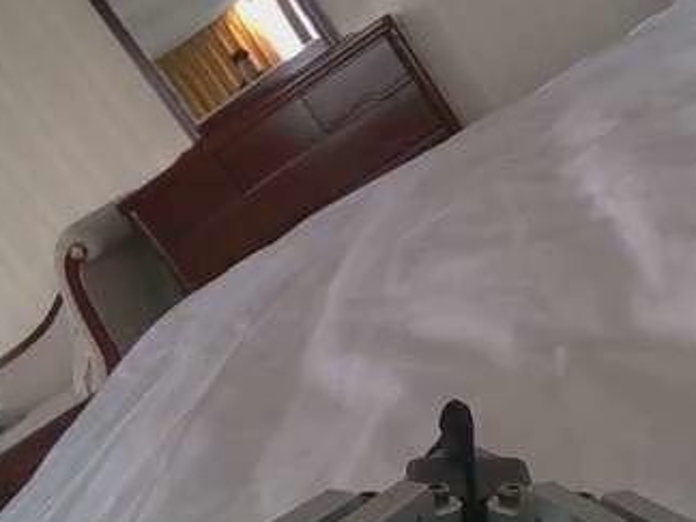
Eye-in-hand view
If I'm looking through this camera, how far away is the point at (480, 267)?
roughly 2.0 feet
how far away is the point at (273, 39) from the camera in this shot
roughly 10.7 feet
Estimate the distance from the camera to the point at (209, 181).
roughly 9.9 feet
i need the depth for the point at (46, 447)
roughly 5.2 feet
